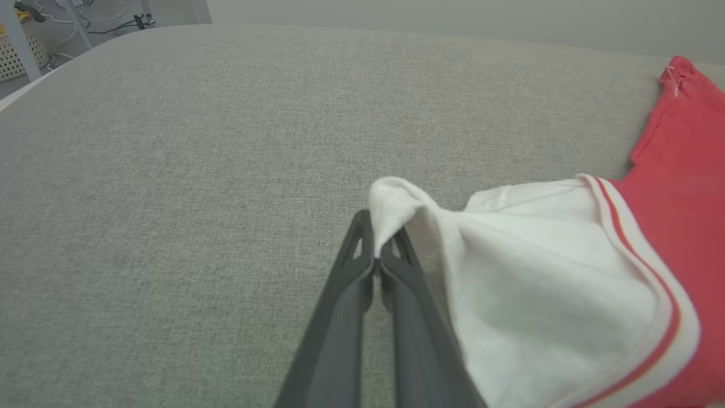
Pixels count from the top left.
Where along the depth axis is pixel (x=184, y=178), counting from the camera? (Unit: millimeters) Just the number.
Answer: 187
what depth is pixel (x=574, y=63) at
(Unit: millimeters) Just the number.
Answer: 319
Do you think pixel (x=266, y=320) or pixel (x=42, y=53) is closer to the camera?
Answer: pixel (x=266, y=320)
70 millimetres — is pixel (x=190, y=228) closer than that to the camera?
Answer: no
What's the depth of pixel (x=282, y=283) in this frame? (Unit: millimeters) Just the number.
Answer: 149
please estimate depth for pixel (x=153, y=265)
(Unit: millimeters) Just the number.
Answer: 152
